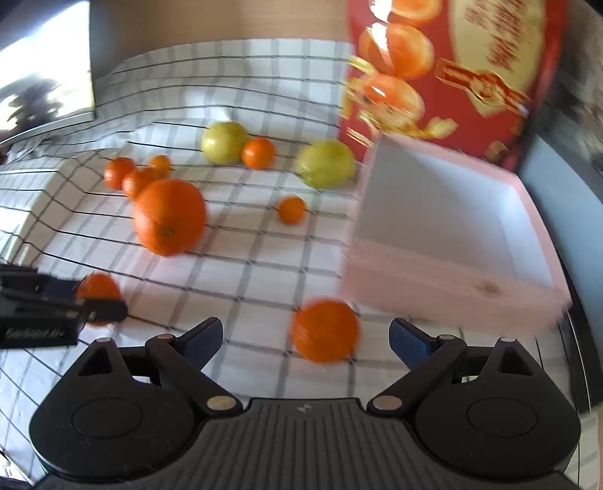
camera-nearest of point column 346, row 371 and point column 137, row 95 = point column 346, row 371
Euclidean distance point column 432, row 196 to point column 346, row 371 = 24 centimeters
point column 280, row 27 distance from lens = 31 centimeters
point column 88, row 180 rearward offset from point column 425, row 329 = 11 centimeters
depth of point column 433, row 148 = 29 centimeters
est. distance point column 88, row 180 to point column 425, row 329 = 47 centimeters
